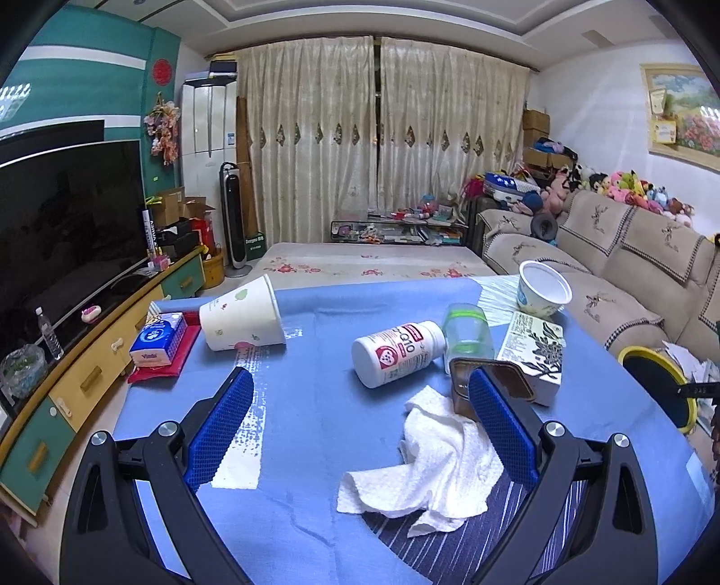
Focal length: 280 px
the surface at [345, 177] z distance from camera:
2.59m
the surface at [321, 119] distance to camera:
2.24m
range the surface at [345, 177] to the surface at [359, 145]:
0.36m
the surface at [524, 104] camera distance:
2.01m
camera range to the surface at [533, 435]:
0.06m
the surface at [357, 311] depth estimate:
0.35m
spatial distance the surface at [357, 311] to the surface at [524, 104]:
3.21m
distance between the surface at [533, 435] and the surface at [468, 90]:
3.08m
